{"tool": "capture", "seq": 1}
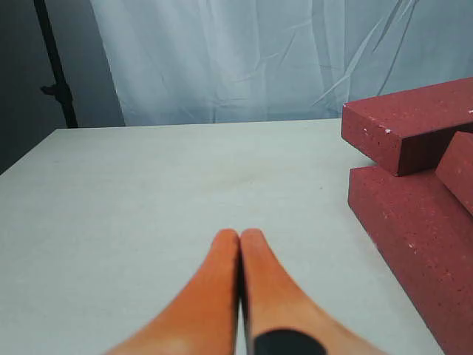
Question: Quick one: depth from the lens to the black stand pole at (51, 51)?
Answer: 0.710 m

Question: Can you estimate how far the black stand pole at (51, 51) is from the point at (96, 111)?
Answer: 0.140 m

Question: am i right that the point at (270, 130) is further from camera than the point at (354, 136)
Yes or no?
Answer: yes

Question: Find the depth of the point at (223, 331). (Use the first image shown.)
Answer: 0.065 m

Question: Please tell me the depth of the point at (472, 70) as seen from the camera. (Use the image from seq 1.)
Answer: 0.654 m

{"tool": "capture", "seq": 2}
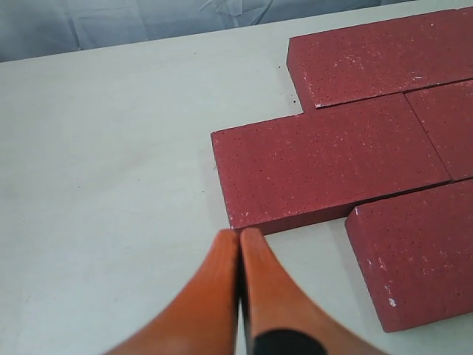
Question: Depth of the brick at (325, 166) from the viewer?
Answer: 0.395 m

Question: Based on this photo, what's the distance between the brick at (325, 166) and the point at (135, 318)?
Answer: 0.253 m

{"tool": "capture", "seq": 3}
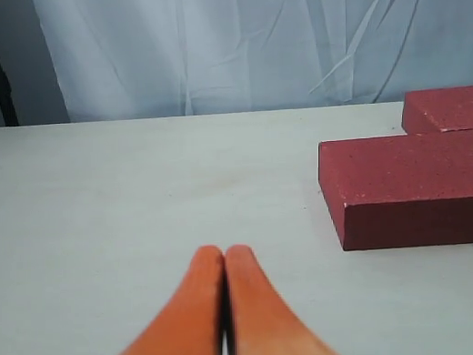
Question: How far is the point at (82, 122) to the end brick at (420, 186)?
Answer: 0.559 m

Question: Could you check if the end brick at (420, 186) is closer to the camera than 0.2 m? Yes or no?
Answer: no

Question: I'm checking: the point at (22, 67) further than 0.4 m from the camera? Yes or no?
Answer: yes

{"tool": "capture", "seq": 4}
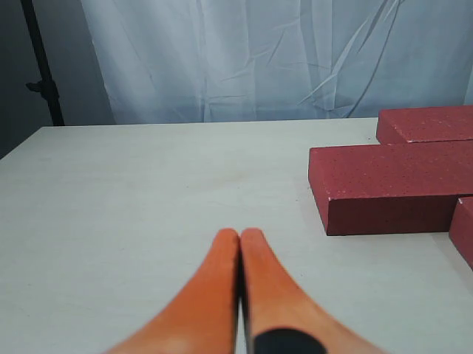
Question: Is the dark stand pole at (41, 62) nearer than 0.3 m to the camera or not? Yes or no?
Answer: no

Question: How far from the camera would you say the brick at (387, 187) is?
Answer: 0.389 m

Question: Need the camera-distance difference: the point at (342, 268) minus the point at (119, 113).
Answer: -0.393 m

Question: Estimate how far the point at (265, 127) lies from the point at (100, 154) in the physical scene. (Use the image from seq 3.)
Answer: 0.234 m

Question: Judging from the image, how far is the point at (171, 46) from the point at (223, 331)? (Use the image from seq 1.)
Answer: 0.669 m

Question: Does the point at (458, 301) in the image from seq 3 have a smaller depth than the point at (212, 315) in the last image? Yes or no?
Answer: no

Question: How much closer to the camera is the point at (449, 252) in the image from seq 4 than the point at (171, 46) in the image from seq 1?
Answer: 0.307 m

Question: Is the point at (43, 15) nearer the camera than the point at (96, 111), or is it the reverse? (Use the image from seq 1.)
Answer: the point at (43, 15)

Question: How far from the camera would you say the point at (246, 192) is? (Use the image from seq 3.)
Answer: 0.498 m

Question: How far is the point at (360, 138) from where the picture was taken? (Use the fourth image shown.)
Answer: 0.606 m

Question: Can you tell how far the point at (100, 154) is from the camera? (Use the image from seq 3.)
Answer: 0.606 m

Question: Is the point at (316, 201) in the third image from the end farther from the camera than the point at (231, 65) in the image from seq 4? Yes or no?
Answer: no

